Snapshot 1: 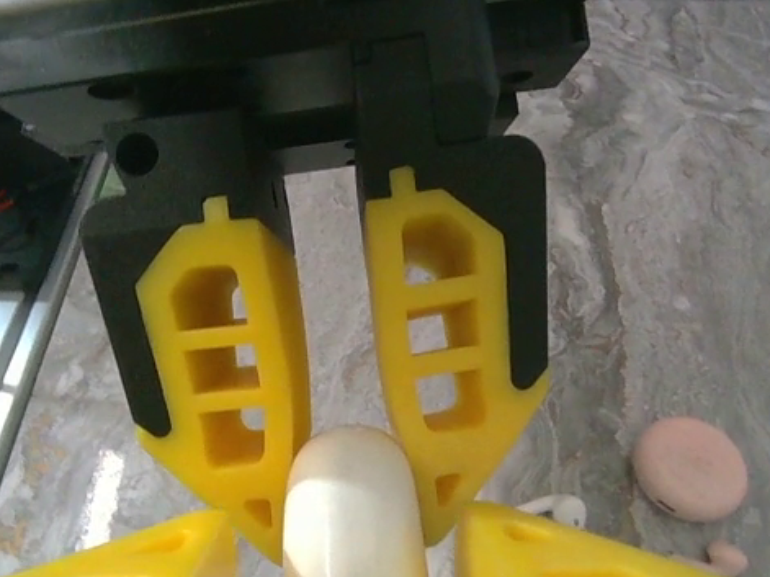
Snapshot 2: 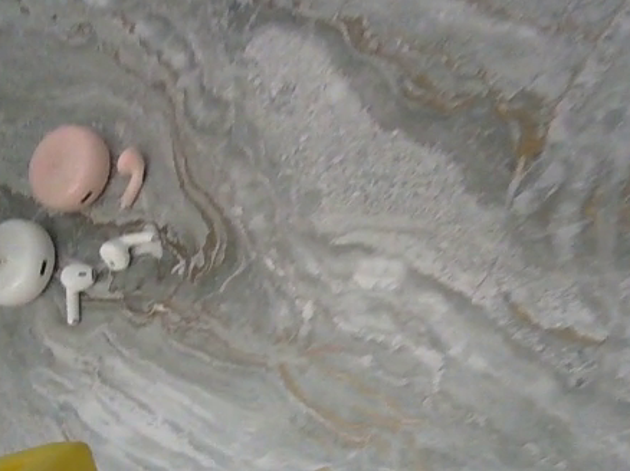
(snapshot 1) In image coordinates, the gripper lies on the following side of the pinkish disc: left.
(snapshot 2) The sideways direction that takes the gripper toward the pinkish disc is left.
